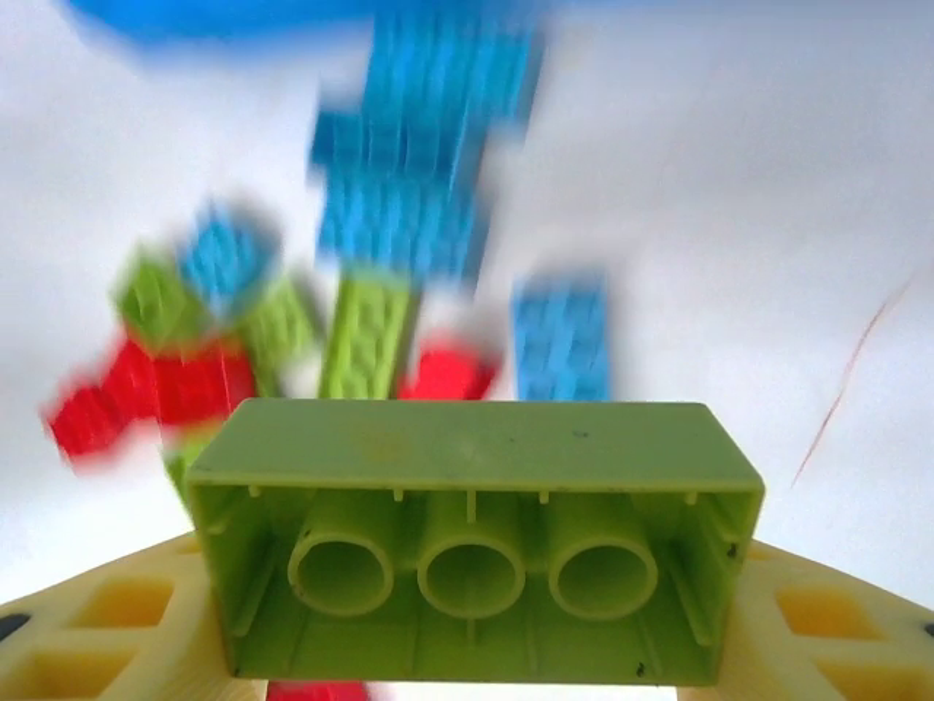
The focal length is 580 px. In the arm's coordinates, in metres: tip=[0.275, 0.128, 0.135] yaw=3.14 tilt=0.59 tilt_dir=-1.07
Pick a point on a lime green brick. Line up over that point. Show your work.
Lime green brick: pixel (475, 482)
Spot straight below the gripper: (472, 555)
Error right in the picture ≈ 0.010 m
Error up in the picture ≈ 0.018 m
Picture right, in the arm's axes = (cos(yaw), sin(yaw)) = (cos(3.14), sin(3.14)) = (-1.000, 0.002)
Picture up, in the arm's axes = (-sin(yaw), cos(yaw)) = (-0.002, -1.000)
Move = error right × picture right + error up × picture up = 0.010 × (-1.000, 0.002) + 0.018 × (-0.002, -1.000) = (-0.010, -0.018) m
Goal = tip + move = (0.275, 0.128) + (-0.010, -0.018) = (0.265, 0.110) m
Length of the move = √((-0.010)² + (-0.018)²) = 0.021 m
Lined up before the move (within 0.02 m)? 0.021 ≥ 0.02, so no
